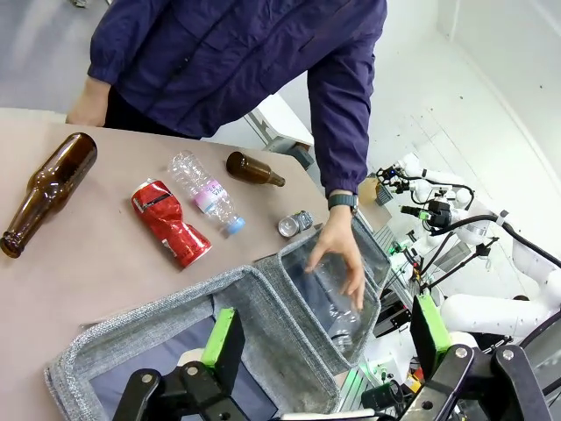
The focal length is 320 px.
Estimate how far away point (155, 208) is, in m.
0.399
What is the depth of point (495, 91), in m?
2.952
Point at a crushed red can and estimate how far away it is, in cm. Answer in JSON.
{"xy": [156, 206], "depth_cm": 40.1}
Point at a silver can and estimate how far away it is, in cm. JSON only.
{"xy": [291, 225], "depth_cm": 72.6}
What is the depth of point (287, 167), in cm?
105.6
